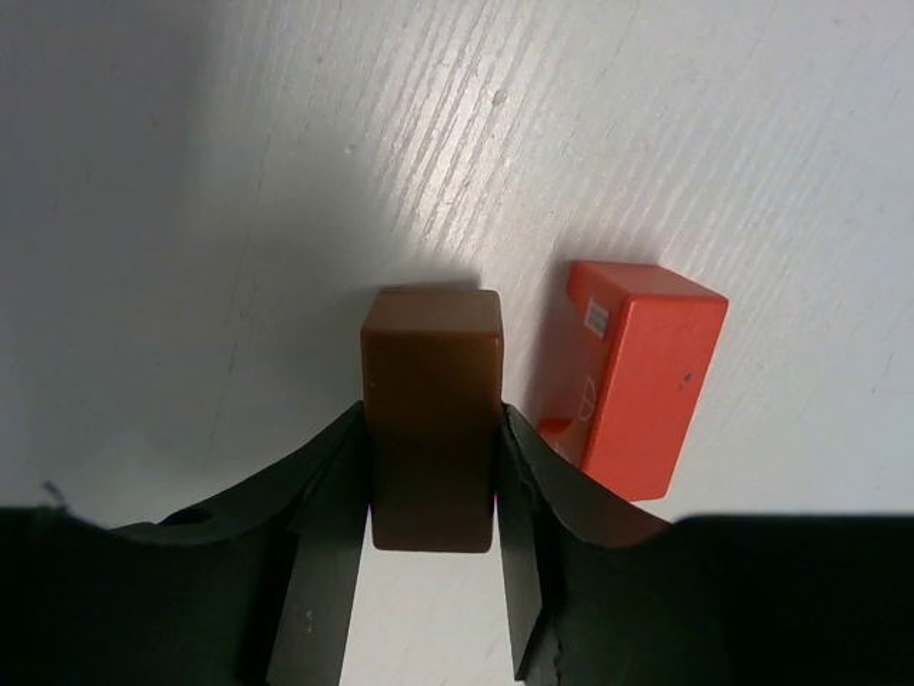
Query: Suppose the brown oblong block near (x=433, y=342) is rotated so it points at the red-orange block near (x=651, y=322). Does it then point right or left in the camera's view?
Result: Right
Query: Which piece, right or left, would the brown oblong block near (x=433, y=342) land in if the picture were sliced top to bottom at a point between the brown oblong block near (x=433, y=342) and the red-orange block near (x=651, y=322)?
Result: Left
